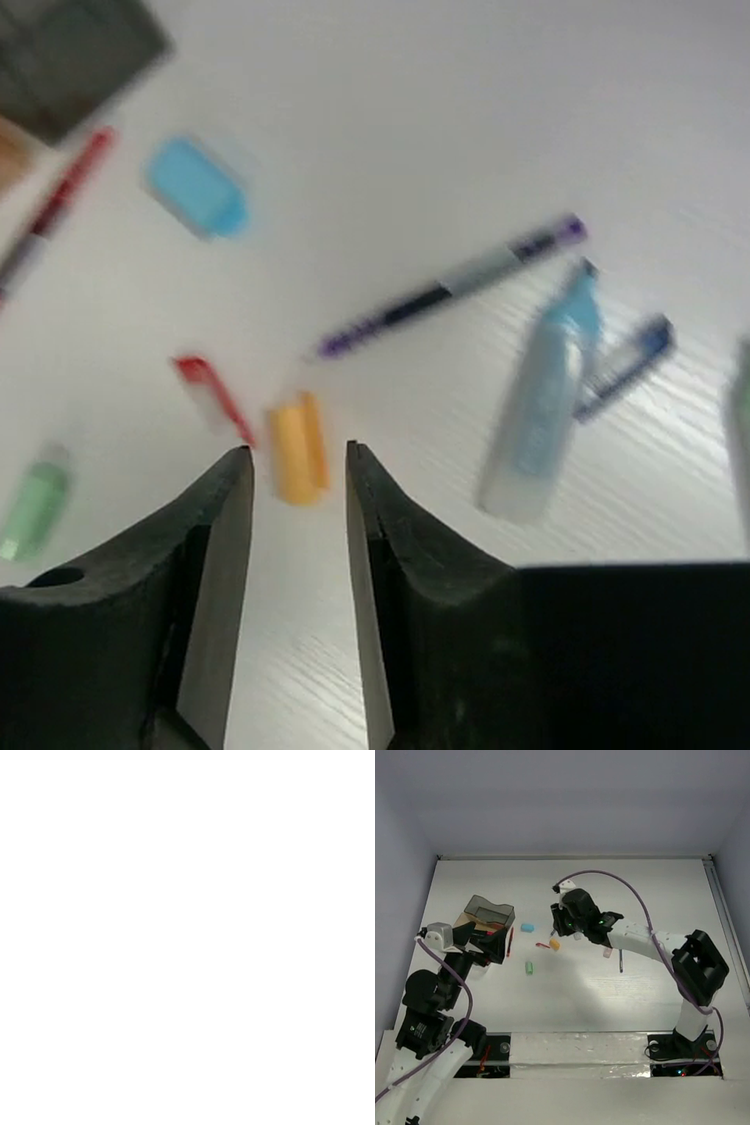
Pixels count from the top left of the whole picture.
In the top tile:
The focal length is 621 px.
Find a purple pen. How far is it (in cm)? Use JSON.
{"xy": [450, 285], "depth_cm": 25.2}
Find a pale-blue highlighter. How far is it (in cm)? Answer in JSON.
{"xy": [536, 403], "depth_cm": 24.0}
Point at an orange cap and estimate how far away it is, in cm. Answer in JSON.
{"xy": [297, 450], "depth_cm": 24.2}
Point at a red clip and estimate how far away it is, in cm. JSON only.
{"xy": [221, 395], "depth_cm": 26.2}
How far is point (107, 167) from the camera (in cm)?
27.9
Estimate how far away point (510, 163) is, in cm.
25.3
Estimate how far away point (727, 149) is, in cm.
24.2
